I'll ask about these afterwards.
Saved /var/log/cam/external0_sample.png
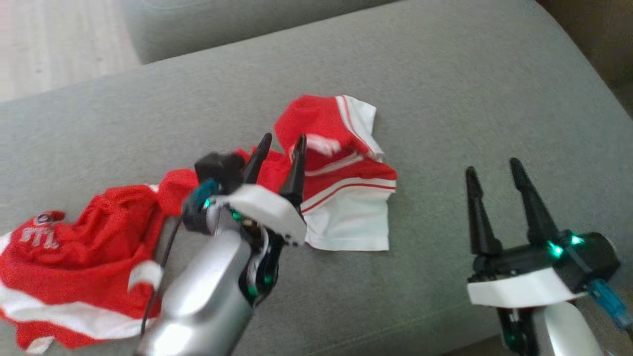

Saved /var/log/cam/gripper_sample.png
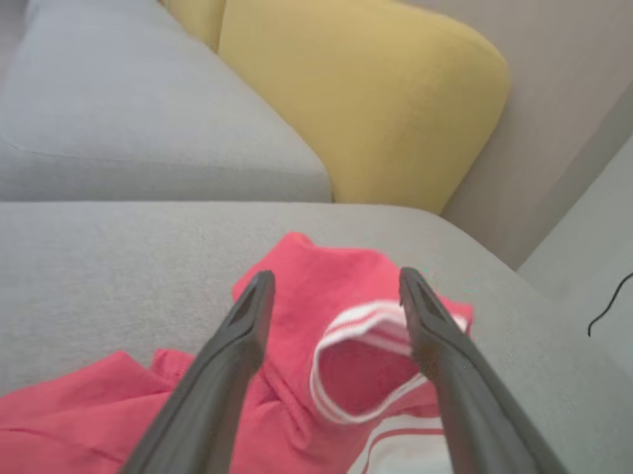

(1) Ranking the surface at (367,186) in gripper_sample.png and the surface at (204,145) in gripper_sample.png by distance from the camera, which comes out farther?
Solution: Farther: the surface at (367,186) in gripper_sample.png
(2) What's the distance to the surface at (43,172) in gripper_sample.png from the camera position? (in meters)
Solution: I'd say 0.439 m.
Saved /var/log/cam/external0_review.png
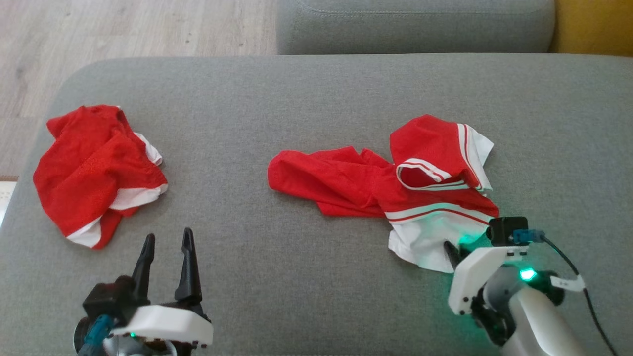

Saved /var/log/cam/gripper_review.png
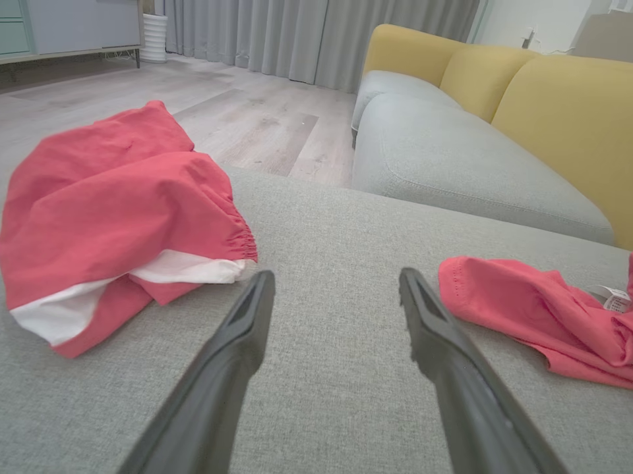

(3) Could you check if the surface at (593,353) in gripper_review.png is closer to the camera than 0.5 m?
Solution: yes
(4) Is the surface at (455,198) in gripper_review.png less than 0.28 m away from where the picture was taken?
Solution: no
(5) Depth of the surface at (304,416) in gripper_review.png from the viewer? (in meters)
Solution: It's about 0.182 m away.
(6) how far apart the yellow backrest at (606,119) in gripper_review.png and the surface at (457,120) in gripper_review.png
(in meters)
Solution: roughly 0.474 m
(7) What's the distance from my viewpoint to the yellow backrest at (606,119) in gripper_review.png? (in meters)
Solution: 0.835 m from the camera.
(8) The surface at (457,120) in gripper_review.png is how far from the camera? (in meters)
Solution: 1.211 m or so.
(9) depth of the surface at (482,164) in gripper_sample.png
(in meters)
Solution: 0.799 m, roughly.
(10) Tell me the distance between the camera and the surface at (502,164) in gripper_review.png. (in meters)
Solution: Roughly 0.794 m from the viewpoint.
